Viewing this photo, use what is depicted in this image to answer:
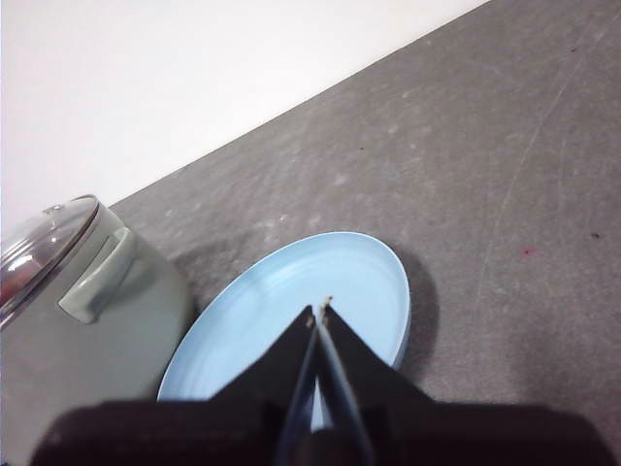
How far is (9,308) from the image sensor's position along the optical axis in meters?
0.27

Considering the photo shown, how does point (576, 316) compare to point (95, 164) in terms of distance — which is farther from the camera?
point (95, 164)

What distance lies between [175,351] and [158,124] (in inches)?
24.28

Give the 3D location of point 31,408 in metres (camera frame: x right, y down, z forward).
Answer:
(-0.181, 0.111, 0.276)

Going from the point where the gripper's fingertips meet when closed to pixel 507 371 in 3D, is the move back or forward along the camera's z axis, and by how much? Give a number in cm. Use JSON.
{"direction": "forward", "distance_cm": 8.9}

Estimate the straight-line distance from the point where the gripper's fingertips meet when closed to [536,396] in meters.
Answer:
0.14

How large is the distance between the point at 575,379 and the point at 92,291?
281 mm

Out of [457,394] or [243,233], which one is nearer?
[457,394]

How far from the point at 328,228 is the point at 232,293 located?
10.8 centimetres

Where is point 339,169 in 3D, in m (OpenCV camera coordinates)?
(0.024, -0.071, 0.500)

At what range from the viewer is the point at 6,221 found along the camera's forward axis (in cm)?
106.4

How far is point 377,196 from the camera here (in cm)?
41.2

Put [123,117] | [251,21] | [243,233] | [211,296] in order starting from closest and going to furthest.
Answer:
[211,296], [243,233], [251,21], [123,117]

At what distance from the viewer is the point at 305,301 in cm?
34.9

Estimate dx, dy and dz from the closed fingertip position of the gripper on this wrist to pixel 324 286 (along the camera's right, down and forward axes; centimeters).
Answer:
(0.5, 1.8, 21.4)

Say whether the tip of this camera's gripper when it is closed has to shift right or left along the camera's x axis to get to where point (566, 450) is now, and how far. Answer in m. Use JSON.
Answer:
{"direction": "right", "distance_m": 0.030}

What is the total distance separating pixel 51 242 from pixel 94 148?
549 mm

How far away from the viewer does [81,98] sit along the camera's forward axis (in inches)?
32.88

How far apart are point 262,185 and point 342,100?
195mm

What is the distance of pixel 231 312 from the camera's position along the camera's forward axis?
0.38 metres

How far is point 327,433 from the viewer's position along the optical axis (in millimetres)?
82

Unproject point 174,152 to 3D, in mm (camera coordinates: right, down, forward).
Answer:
(-292, -160, 888)

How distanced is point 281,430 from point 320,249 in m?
0.29

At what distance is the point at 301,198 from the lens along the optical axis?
498 millimetres

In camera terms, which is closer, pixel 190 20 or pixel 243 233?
pixel 243 233

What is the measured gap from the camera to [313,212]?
45.8 centimetres

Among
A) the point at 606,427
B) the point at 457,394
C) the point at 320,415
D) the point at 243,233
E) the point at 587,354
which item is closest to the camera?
the point at 606,427
